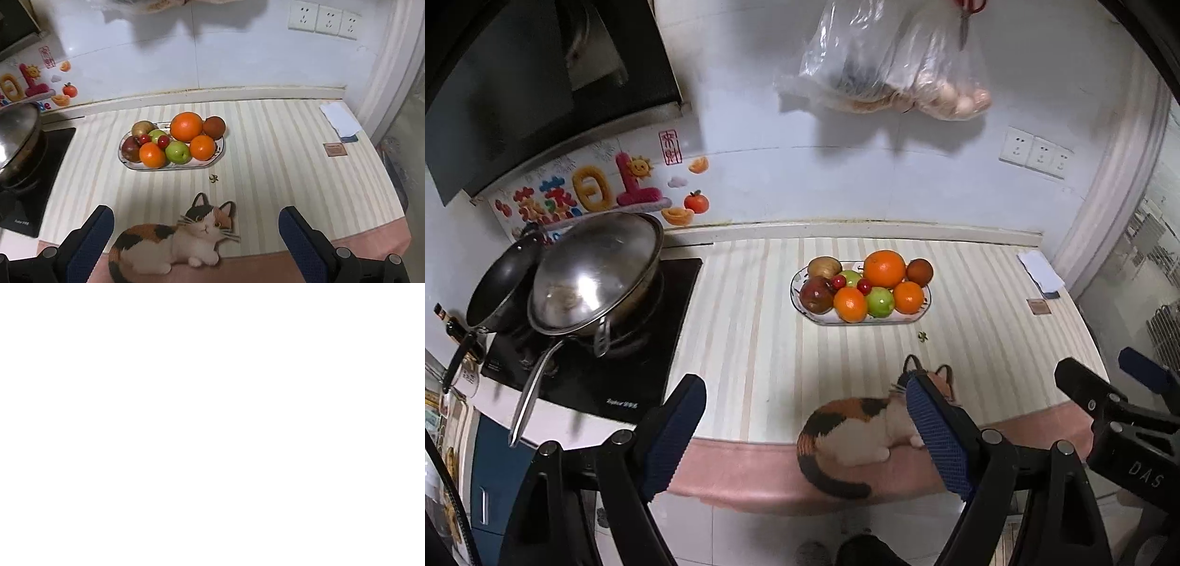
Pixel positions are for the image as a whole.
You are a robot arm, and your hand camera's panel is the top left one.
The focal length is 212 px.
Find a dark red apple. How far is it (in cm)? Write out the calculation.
Position in the image: (130, 149)
Edges: (130, 136), (130, 162)
Apparent size = 162 − 136 = 26 px
Actual size ≈ 6.2 cm
Distance = focal length × actual size ÷ apparent size = 212 × 6.2 ÷ 26 = 50.6 cm
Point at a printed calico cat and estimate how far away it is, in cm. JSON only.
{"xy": [176, 241], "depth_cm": 40.2}
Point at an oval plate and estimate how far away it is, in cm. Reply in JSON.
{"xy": [219, 152], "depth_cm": 50.6}
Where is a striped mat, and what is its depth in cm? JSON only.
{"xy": [282, 169], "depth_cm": 48.9}
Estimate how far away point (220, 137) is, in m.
0.523
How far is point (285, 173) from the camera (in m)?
0.482
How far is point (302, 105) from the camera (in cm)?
63.6
